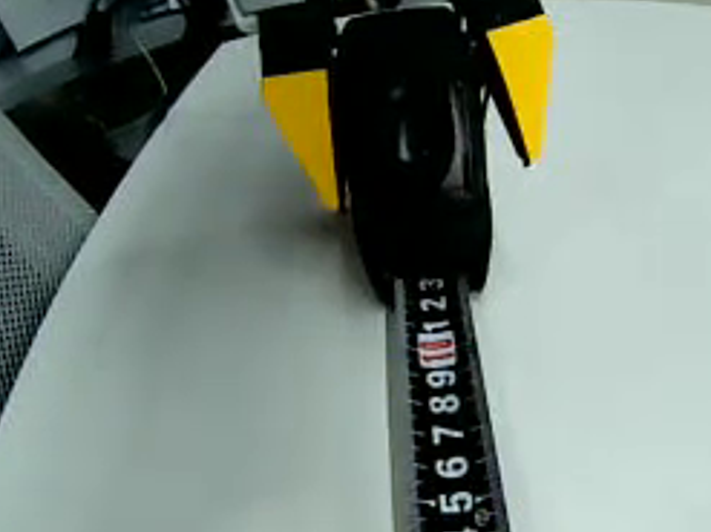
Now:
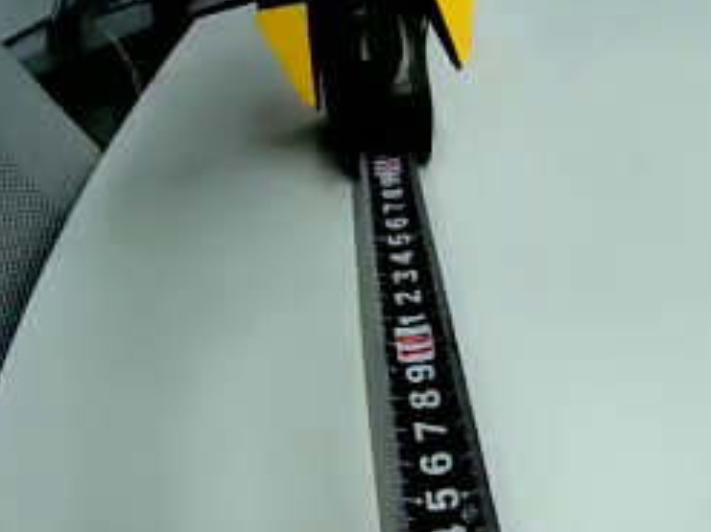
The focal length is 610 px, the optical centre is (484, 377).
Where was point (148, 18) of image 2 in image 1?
[180, 31]
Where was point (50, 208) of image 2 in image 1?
[39, 273]
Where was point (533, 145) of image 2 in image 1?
[611, 264]
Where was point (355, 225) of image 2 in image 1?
[385, 380]
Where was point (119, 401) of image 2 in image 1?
out of view
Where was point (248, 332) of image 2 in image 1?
[248, 531]
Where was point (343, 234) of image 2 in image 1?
[370, 391]
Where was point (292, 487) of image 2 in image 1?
out of view
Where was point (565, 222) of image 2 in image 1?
[652, 393]
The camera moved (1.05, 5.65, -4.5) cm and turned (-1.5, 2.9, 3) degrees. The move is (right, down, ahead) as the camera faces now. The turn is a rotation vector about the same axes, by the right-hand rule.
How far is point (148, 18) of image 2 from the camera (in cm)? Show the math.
Same point in image 1: (180, 31)
Lens distortion: too large to triangulate
Depth by eye ≈ 83.4 cm
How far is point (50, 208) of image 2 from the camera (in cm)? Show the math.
Same point in image 1: (39, 273)
Lens distortion: too large to triangulate
Depth by eye ≈ 27.2 cm
